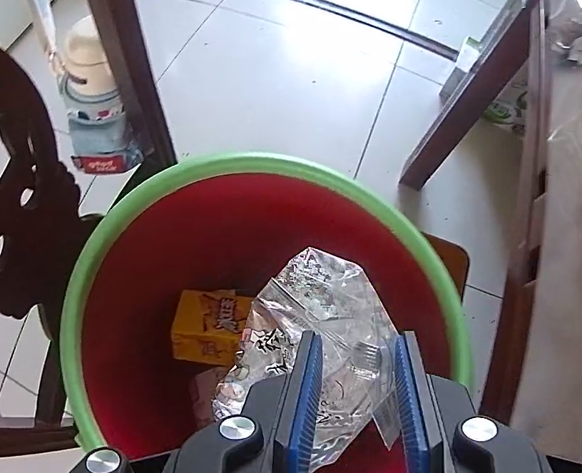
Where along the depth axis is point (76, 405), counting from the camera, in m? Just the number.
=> 0.214
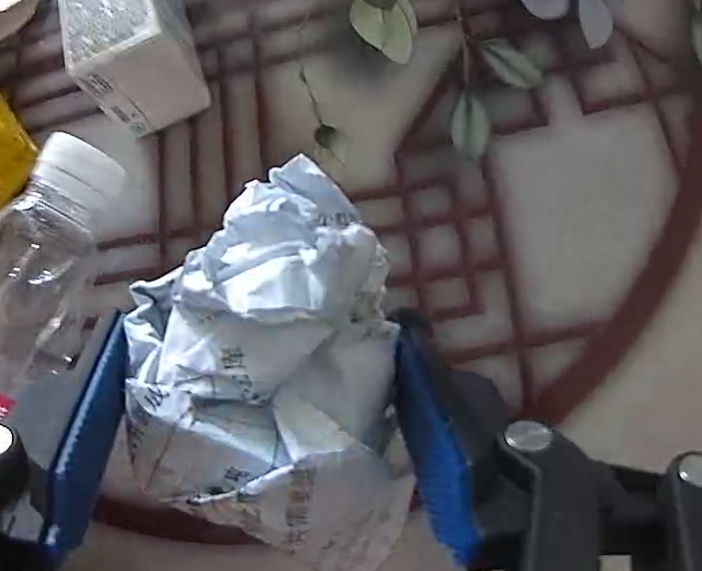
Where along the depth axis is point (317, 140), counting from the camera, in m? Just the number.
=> 0.217
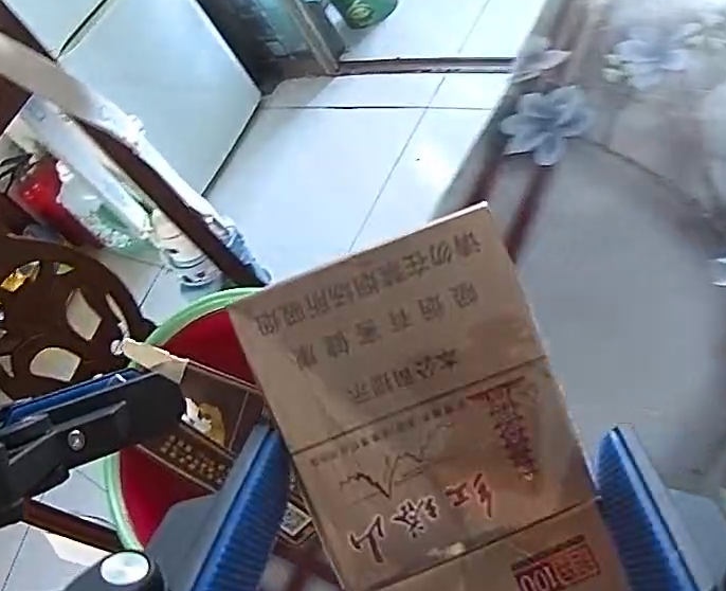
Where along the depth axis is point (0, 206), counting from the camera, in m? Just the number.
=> 1.852
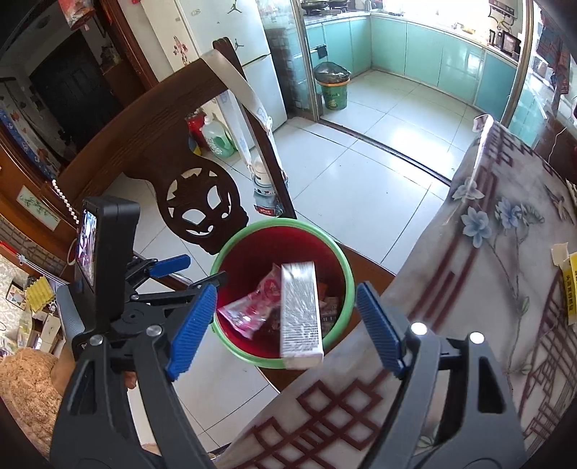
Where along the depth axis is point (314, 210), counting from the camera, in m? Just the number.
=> 1.195
